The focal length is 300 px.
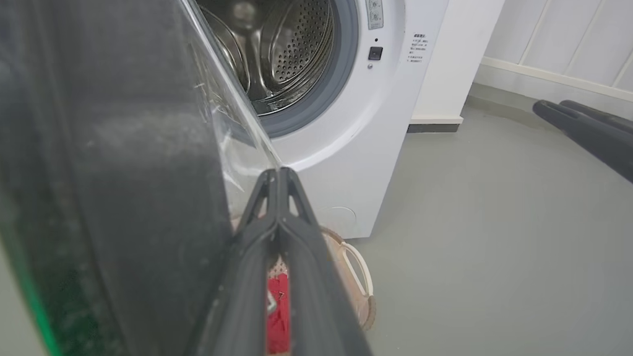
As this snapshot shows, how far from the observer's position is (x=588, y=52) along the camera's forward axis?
1.577m

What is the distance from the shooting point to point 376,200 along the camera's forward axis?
2.370 ft

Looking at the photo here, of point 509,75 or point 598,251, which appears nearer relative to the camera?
point 598,251

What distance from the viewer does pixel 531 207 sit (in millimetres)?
1049

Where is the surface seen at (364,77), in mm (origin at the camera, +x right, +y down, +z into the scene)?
(85, -181, 545)

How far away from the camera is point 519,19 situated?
5.320 feet

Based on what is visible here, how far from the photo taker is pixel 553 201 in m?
1.095

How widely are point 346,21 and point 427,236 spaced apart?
0.630 meters

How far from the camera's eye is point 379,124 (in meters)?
0.590

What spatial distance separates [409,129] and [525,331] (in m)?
0.856

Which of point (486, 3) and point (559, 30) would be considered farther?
point (559, 30)

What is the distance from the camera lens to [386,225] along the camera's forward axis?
0.894 m

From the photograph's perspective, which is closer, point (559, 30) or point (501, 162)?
point (501, 162)

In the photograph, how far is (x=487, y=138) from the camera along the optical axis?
4.669 ft

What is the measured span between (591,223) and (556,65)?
1.059 meters

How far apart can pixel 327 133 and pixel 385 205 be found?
1.449ft

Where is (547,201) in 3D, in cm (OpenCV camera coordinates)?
(77.3, 7.8, 109.0)

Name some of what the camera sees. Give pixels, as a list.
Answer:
- washing machine door (94, 161)
